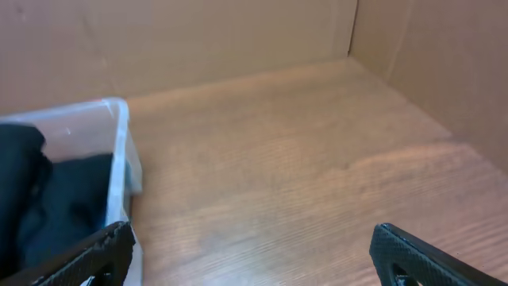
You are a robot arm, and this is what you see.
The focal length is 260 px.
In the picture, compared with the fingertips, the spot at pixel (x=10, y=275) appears lower.
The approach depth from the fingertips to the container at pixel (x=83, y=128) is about 308 millimeters.
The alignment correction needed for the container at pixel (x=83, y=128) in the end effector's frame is 271 millimeters left and 79 millimeters down.
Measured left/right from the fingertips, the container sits 271 millimeters left.
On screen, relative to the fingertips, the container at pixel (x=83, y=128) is higher.
